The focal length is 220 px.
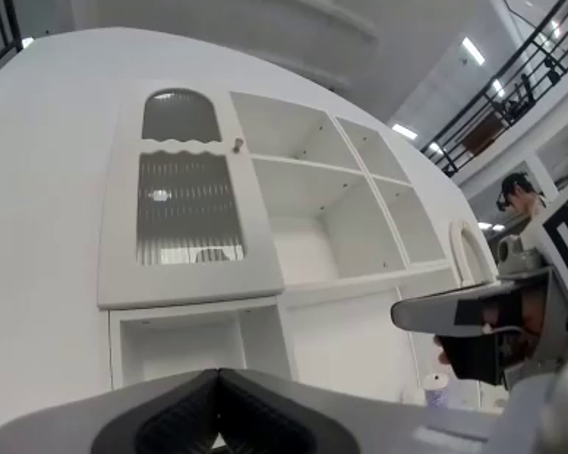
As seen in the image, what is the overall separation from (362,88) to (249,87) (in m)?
4.713

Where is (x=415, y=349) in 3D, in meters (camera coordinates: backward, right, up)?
(-0.804, 0.564, -0.468)

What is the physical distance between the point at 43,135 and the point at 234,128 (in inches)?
31.39

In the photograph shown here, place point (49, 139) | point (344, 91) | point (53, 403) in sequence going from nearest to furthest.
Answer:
point (53, 403) → point (49, 139) → point (344, 91)

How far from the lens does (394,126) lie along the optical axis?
18.613 feet

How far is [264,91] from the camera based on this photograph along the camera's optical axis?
130.3 cm

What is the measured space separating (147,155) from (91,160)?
42.4 cm

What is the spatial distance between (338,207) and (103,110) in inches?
40.71

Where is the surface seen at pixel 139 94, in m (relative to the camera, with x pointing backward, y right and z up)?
(-0.474, -0.354, 0.374)

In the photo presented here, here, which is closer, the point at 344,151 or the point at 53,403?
the point at 53,403

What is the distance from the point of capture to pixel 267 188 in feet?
2.079

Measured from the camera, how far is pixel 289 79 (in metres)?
1.601

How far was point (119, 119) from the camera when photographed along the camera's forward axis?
402 mm

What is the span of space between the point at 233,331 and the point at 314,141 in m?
0.778

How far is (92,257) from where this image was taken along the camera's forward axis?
0.432 meters

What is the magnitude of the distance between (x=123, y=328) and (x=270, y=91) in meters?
1.496

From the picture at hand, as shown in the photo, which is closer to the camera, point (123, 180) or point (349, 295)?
point (123, 180)

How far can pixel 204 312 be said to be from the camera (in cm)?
30.0

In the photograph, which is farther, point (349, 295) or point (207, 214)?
point (349, 295)

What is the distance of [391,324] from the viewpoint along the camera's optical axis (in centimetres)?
81.5

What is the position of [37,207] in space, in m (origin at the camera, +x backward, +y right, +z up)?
(-0.409, -0.720, 0.098)

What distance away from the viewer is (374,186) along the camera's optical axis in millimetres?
703

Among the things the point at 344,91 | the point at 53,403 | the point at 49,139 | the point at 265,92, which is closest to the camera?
the point at 53,403
